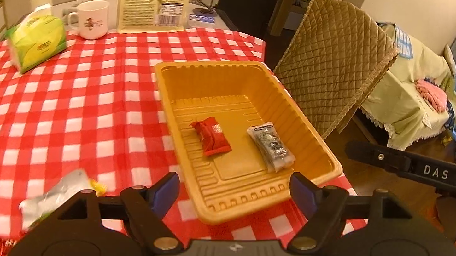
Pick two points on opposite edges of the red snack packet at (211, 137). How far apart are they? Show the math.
Physical span ≈ 5.5 cm
Endpoints: (203, 120), (218, 153)
Apparent span = √((218 - 203)² + (153 - 120)²) = 36 px
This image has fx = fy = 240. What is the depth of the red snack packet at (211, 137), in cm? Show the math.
Depth = focal length · physical span / apparent span = 240 · 5.5 / 36 = 36.7 cm
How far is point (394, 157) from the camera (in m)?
0.158
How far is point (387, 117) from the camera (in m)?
1.624
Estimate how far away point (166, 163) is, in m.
0.322
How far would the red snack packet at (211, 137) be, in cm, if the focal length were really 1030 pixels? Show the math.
Depth = focal length · physical span / apparent span = 1030 · 5.5 / 36 = 157.4 cm
